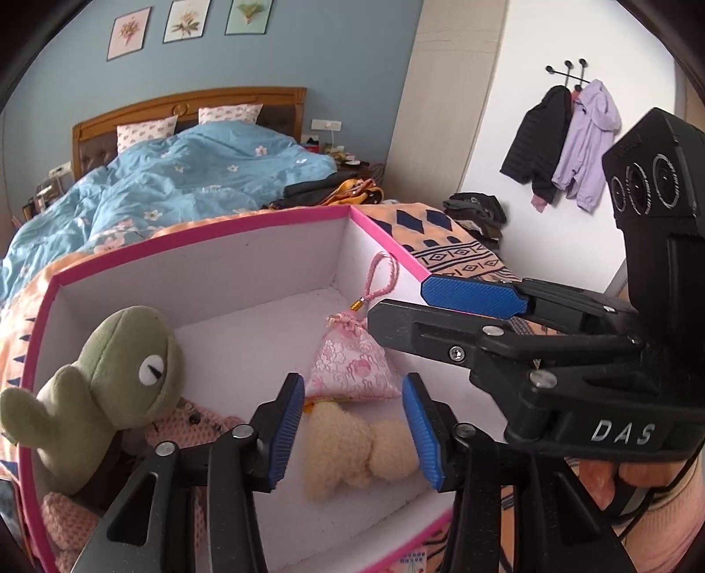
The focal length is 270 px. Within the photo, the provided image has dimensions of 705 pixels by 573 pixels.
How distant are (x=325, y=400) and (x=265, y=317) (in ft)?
0.39

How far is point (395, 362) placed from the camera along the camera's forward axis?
249 millimetres

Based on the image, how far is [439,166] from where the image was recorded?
1707 millimetres

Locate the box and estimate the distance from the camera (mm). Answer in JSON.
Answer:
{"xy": [246, 220], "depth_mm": 203}

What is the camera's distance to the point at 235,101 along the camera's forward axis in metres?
1.28

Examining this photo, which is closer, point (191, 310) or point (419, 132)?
point (191, 310)

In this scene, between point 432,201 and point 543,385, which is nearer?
point 543,385

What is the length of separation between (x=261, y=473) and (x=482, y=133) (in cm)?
190.6

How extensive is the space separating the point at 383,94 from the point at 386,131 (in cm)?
35.3

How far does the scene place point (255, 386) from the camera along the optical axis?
212 mm

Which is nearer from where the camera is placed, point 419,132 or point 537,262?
point 537,262

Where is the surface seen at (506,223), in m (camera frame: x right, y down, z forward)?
(0.897, -0.521, 1.392)

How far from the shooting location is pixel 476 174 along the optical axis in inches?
58.05

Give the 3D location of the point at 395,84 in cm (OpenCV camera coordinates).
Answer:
(32.6, -187.5, 166.3)

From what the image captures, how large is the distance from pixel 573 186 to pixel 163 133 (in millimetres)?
2277

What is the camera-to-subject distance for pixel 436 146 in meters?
1.66

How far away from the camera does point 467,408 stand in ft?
0.60

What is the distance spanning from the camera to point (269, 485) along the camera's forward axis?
64 millimetres

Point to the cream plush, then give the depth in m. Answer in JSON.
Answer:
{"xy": [352, 449], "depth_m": 0.158}
